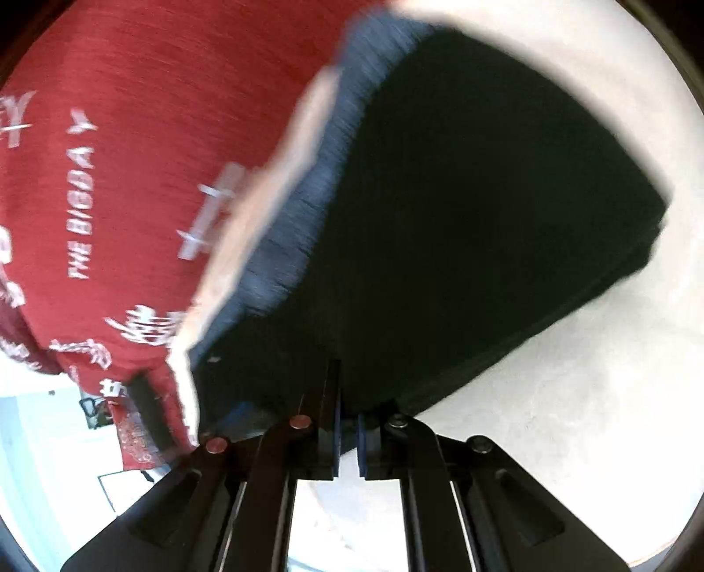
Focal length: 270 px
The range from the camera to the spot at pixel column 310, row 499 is 25 cm.
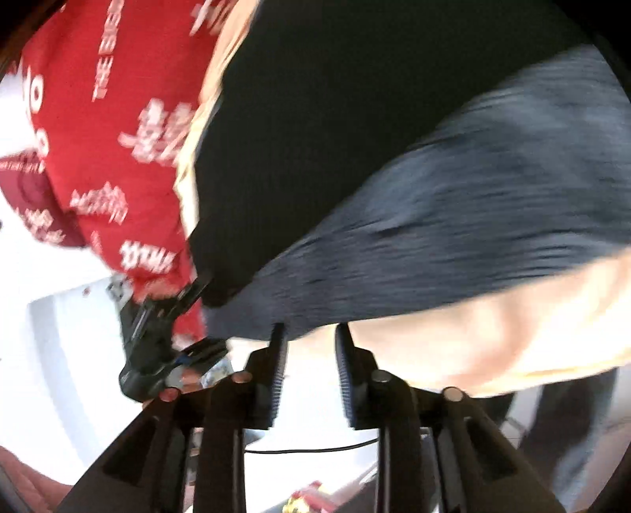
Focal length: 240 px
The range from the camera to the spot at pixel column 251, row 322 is 21 cm.
